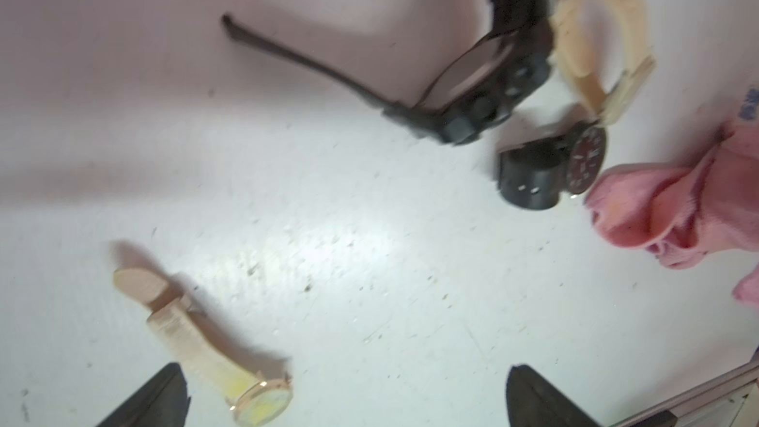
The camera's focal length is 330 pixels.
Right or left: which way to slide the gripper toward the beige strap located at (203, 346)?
left
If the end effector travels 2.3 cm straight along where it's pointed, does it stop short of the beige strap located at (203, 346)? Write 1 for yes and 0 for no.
1
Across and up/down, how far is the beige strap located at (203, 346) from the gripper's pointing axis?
6.9 cm left / 4.4 cm down
